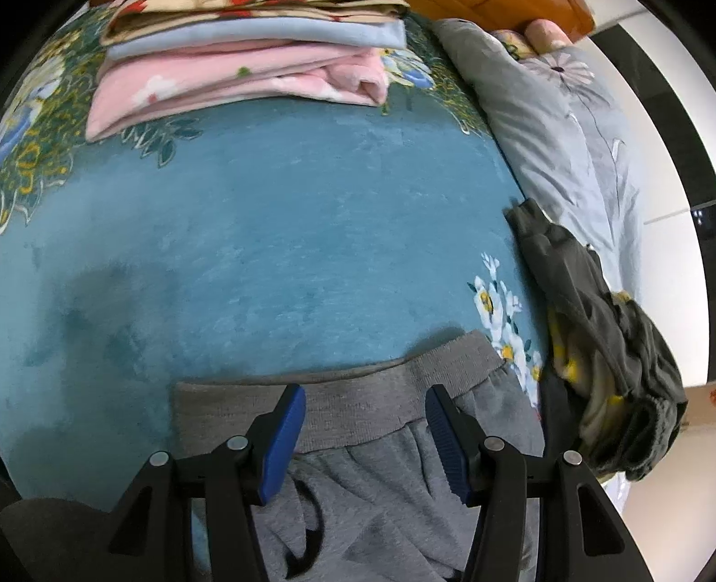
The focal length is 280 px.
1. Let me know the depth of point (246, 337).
14.9 cm
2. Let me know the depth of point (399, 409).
16.6 cm
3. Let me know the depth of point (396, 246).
21.9 cm
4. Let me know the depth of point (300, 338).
16.5 cm
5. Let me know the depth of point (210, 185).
15.8 cm
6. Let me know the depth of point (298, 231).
18.2 cm
